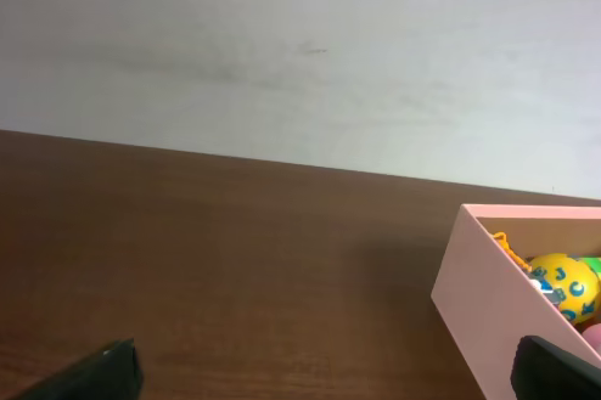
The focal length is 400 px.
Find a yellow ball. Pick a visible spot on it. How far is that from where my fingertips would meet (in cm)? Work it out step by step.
Where the fingertips would meet: at (326, 359), depth ≈ 9.5 cm
Yellow ball: at (565, 271), depth ≈ 33.4 cm
Forward = object depth − fingertip depth = 33.4 − 9.5 = 23.9 cm
Right of the fingertips ≈ 20.1 cm
Down from the fingertips ≈ 1.1 cm
Distance = √(forward² + right² + down²) = √(23.9² + 20.1² + 1.1²) = 31.2 cm
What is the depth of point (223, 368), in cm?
28.7
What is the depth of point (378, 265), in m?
0.419
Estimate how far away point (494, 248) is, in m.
0.286
